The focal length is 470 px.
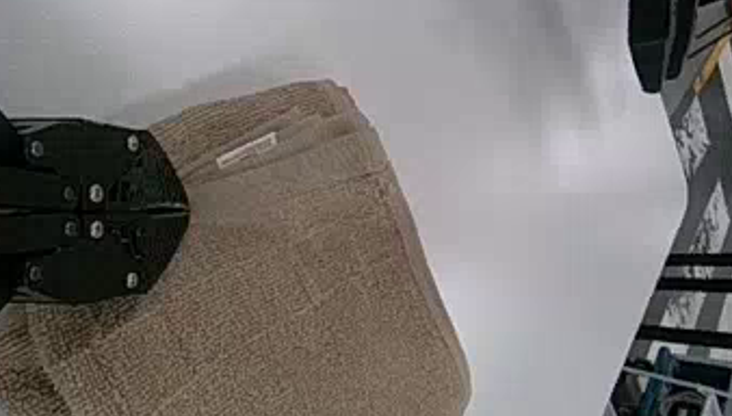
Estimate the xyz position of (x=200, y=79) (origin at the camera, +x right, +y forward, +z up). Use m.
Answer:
(-0.077, 0.213, 0.060)

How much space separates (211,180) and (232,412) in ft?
0.313

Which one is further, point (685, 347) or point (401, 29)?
point (685, 347)

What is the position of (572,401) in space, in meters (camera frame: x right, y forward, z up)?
(0.172, 0.402, -0.162)

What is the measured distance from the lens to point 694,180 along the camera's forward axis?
317.6 centimetres

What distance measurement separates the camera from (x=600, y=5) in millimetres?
528

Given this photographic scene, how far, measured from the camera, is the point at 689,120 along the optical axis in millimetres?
3268

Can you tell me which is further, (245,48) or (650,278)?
(650,278)

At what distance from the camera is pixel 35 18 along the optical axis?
171 millimetres

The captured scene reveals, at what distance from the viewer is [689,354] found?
2556 millimetres

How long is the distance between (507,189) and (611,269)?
0.609ft

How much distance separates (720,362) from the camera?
2.246 metres

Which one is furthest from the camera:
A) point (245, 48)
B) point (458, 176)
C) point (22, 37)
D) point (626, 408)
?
point (626, 408)

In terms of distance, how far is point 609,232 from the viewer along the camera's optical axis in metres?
0.483

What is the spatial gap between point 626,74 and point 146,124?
550mm

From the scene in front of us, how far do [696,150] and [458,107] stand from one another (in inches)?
143.35

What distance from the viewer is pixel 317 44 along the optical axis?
0.854 feet

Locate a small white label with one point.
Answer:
[245,150]
